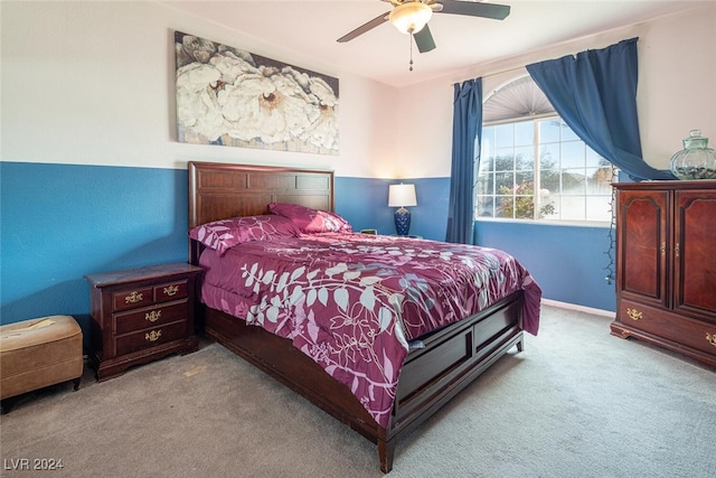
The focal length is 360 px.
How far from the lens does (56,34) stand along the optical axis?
8.27 feet

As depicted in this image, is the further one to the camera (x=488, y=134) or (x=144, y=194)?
(x=488, y=134)

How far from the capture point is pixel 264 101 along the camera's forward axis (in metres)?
3.65

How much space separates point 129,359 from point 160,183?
4.70 feet

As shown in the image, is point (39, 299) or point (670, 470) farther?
point (39, 299)

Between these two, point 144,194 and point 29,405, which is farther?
point 144,194

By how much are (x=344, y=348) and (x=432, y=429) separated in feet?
2.24

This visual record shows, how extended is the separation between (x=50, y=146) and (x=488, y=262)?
3.14 meters

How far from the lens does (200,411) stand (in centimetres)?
206

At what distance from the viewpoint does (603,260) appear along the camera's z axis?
364 centimetres

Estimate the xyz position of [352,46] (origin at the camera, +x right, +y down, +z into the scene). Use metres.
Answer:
(-0.05, -2.02, 3.79)

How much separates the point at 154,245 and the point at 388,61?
3.18 m

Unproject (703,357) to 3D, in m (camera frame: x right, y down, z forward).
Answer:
(2.42, 0.83, 2.53)

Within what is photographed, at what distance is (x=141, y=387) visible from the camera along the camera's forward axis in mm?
2318

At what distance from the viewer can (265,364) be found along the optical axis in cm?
236

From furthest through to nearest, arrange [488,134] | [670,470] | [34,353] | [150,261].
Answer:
[488,134], [150,261], [34,353], [670,470]

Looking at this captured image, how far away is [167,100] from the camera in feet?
10.1

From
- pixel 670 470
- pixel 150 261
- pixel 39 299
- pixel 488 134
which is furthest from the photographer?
pixel 488 134

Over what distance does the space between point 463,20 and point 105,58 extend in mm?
2942

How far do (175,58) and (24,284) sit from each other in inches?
81.7

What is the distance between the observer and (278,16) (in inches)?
124

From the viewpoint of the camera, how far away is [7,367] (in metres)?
1.98

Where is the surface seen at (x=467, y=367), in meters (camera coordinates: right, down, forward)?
(0.66, 0.78, 2.20)
